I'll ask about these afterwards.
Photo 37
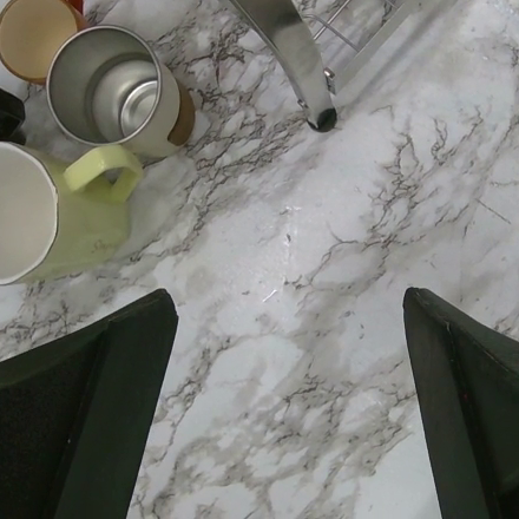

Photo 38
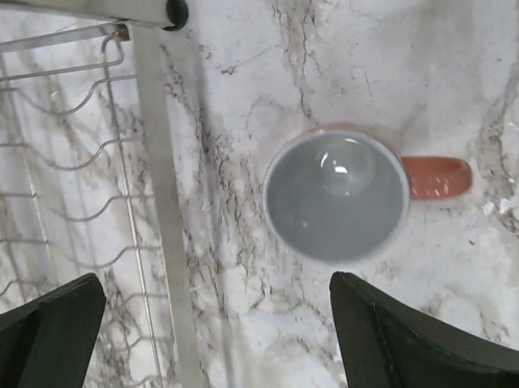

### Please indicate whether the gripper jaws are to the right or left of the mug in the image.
left

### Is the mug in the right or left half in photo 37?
left

